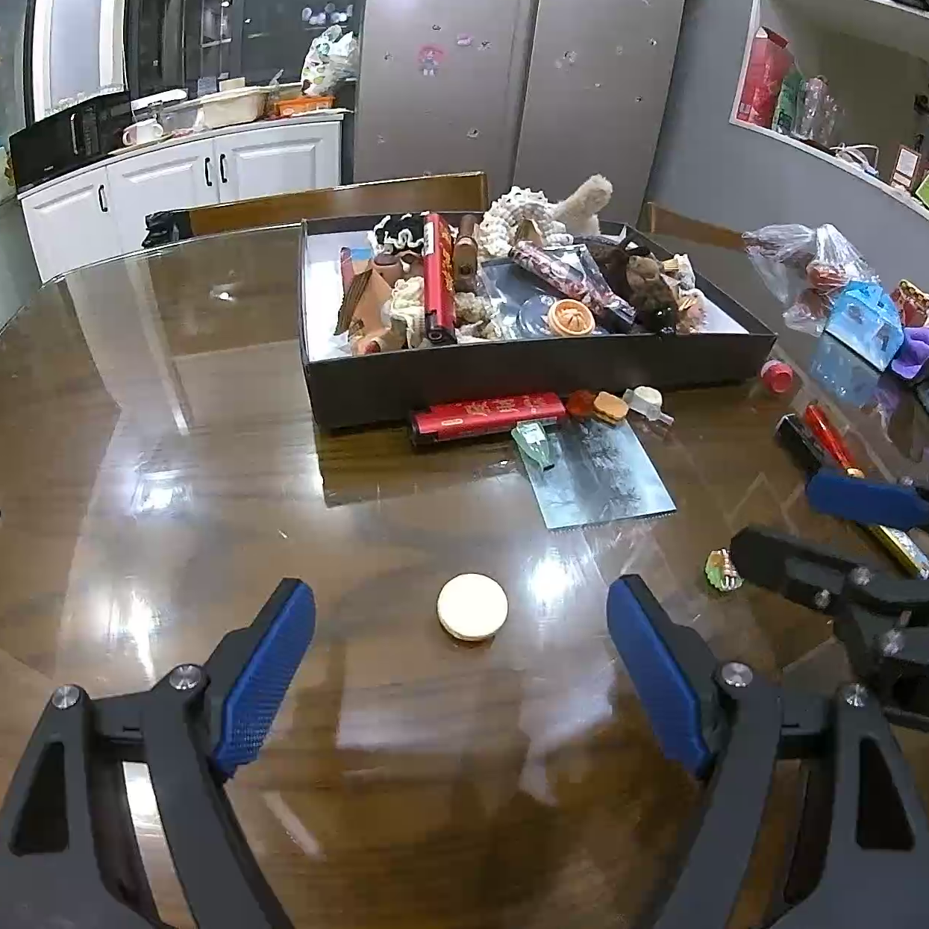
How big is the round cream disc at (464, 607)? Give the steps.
True size ~ 2.4 cm
Endpoints: (437, 607), (507, 607)
Size in the image = 507 - 437 = 70 px
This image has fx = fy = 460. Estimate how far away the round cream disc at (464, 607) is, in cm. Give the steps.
Depth = focal length * true size / size in the image = 460 * 2.4 / 70 = 15.8 cm
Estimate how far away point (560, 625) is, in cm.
16.4
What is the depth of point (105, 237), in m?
1.18
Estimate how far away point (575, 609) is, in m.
0.17
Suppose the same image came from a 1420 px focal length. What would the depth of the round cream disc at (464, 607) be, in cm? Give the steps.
Depth = focal length * true size / size in the image = 1420 * 2.4 / 70 = 48.7 cm
